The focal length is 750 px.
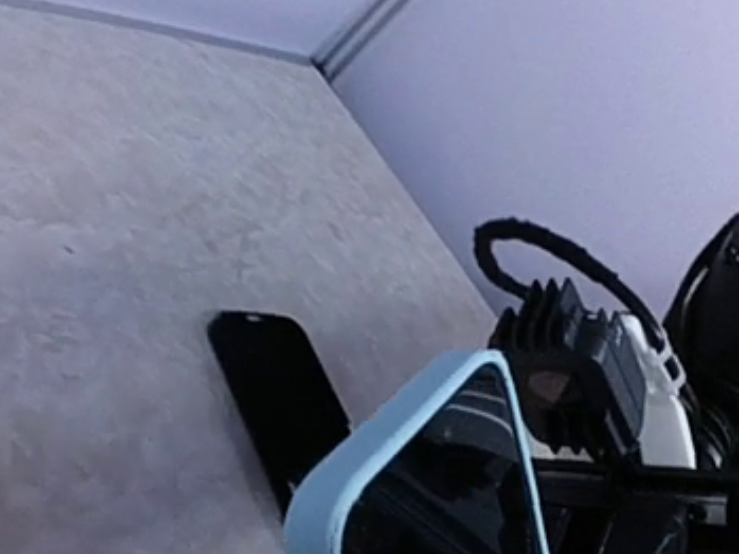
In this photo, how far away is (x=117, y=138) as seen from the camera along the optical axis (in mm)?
502

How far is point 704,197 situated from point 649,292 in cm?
11.5

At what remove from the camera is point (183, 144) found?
1.820 ft

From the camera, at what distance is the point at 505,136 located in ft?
2.685

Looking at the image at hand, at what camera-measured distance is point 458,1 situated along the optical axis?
83.8 cm

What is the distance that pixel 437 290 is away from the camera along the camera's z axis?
69.9cm

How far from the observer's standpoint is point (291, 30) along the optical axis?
2.710ft

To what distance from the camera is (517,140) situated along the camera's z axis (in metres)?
0.811

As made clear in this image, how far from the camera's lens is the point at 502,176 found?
823 millimetres

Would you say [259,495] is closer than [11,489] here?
No

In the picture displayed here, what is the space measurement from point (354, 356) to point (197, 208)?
154mm

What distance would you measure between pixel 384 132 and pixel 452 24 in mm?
155

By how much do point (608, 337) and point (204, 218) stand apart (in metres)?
0.369

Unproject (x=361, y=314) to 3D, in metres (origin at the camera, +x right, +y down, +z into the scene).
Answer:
(-0.007, 0.029, 0.578)

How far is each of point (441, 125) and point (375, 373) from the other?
1.352 ft

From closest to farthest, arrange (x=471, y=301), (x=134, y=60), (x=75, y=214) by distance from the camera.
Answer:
(x=75, y=214) → (x=134, y=60) → (x=471, y=301)

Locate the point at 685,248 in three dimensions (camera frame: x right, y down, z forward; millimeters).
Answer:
(322, -31, 719)

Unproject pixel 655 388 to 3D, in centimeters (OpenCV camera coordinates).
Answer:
(8.9, 3.4, 22.1)

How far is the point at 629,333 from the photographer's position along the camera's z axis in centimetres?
20.8

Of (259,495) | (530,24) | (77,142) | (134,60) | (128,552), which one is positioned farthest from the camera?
(530,24)

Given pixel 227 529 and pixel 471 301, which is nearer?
pixel 227 529

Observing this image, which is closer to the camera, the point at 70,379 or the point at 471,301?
the point at 70,379

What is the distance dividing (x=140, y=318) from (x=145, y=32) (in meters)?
0.329
